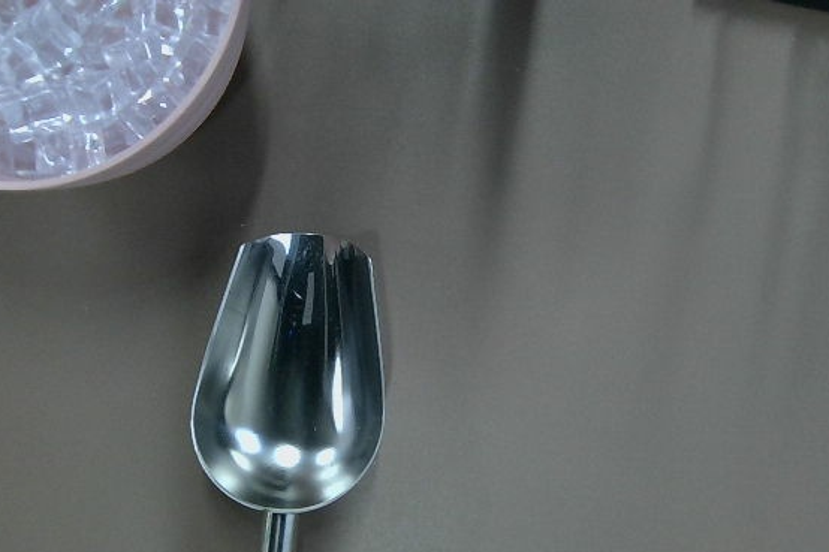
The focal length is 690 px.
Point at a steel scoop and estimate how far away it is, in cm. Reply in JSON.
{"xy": [288, 391], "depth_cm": 36.1}
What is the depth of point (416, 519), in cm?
39.1
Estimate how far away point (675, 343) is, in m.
0.38
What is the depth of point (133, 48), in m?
0.33
